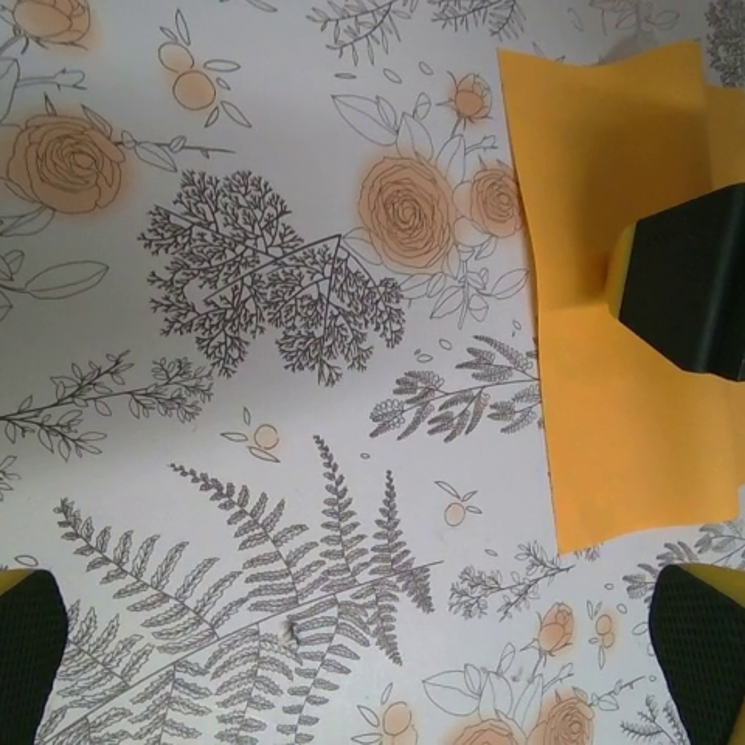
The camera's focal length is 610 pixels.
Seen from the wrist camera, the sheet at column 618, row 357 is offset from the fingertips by 0.112m right.
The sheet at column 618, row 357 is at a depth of 0.251m.
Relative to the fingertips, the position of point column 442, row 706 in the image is lower.
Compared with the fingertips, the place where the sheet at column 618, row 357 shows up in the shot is higher.
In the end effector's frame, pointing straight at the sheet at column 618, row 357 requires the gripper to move down.
